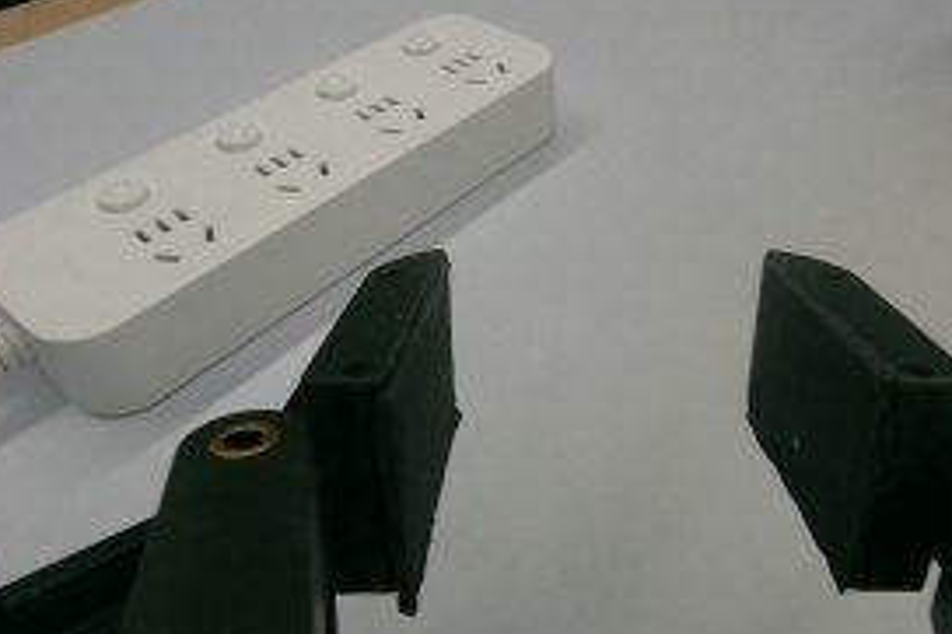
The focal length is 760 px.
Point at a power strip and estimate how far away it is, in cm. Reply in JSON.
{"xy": [141, 271], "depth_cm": 21.1}
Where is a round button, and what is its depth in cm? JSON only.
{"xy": [124, 197], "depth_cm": 23.0}
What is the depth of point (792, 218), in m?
0.272
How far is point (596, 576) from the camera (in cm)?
18.1
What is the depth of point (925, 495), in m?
0.081
